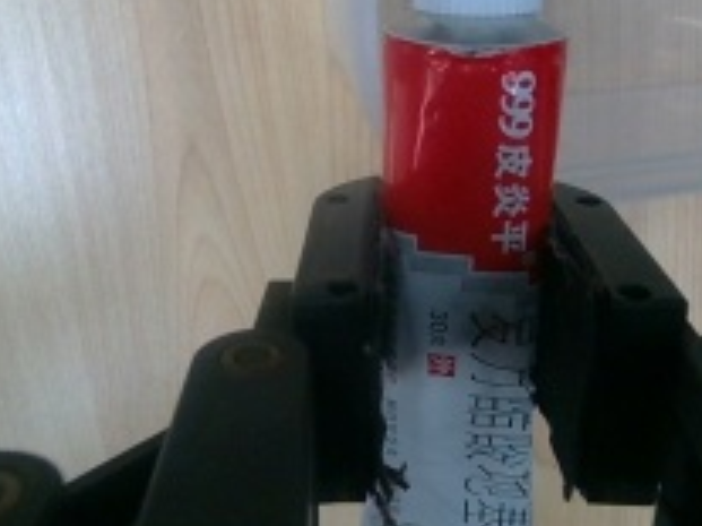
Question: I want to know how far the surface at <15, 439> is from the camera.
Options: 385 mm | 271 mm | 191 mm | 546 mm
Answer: 271 mm

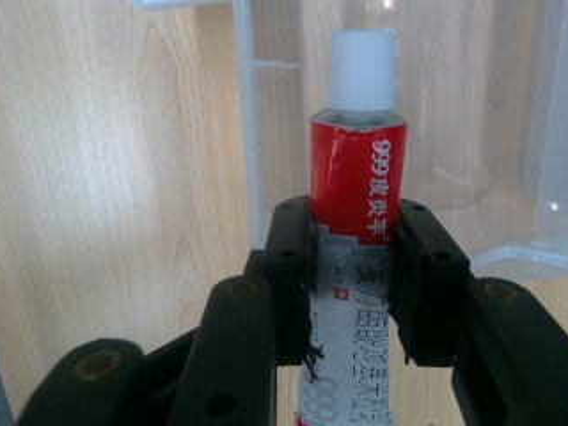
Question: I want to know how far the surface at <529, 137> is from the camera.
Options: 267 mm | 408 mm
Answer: 267 mm

